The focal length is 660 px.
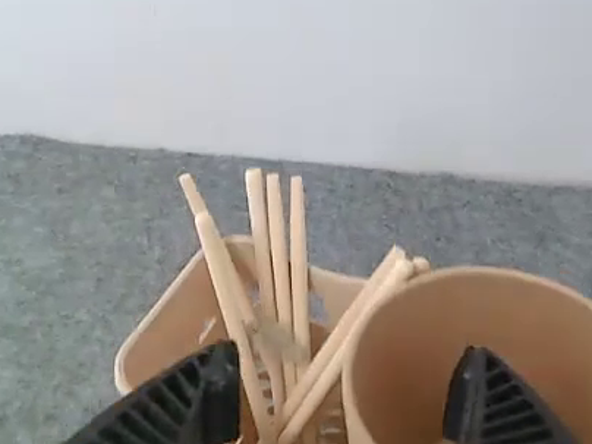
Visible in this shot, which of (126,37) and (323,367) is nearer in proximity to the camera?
(323,367)

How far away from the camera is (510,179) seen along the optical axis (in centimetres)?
46.8

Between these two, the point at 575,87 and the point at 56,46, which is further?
the point at 56,46

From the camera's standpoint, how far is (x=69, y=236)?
17.91 inches

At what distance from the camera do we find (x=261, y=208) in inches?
8.83

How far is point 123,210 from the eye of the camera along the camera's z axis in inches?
18.50

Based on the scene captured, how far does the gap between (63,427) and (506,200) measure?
31.6 cm

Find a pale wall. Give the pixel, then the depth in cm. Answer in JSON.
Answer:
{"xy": [279, 6], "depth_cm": 40.4}

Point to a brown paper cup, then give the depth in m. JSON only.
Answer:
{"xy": [569, 349], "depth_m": 0.188}

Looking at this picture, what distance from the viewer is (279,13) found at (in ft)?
1.338

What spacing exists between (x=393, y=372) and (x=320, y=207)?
10.48 inches

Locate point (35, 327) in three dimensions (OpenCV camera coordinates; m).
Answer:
(-0.161, 0.065, 0.407)

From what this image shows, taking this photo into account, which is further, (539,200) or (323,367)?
(539,200)

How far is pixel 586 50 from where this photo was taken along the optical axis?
38.6 cm

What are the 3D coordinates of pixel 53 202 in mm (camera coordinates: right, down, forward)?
(-175, -14, 478)

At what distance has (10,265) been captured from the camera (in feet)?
1.447

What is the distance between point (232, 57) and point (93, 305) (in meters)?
0.184

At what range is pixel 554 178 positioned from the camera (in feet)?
1.512

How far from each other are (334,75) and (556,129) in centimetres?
14.7
